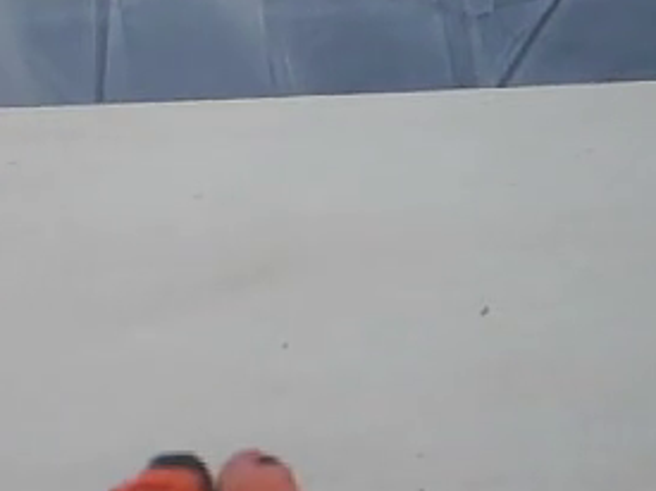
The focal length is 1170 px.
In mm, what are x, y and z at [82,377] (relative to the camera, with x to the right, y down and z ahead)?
(-99, 53, 465)

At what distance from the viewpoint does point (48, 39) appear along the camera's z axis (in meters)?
0.820

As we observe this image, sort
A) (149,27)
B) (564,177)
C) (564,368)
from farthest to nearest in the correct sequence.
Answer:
1. (149,27)
2. (564,177)
3. (564,368)

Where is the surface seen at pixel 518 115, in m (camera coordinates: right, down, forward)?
(0.106, -0.073, 0.670)

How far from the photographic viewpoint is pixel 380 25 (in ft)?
2.746

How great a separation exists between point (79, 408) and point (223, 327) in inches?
2.95

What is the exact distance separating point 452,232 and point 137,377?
174mm

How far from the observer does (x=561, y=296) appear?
1.676 feet

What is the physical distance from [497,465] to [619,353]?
0.281 feet

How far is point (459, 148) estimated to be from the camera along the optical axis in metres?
0.637

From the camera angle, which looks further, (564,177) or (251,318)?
(564,177)

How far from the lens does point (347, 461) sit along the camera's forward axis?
16.59 inches

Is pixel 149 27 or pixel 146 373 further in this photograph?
pixel 149 27

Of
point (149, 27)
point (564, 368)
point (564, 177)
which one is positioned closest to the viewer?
point (564, 368)

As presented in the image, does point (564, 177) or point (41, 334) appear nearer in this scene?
point (41, 334)

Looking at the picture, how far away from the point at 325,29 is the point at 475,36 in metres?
0.106

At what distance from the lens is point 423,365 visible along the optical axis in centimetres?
46.9

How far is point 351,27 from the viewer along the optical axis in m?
0.837

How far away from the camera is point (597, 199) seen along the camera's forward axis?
0.585 meters

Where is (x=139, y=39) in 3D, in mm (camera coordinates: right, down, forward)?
(-134, -147, 827)

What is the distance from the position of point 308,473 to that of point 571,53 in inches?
20.42

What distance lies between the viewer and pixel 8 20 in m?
0.809

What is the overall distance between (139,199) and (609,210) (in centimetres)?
23.1
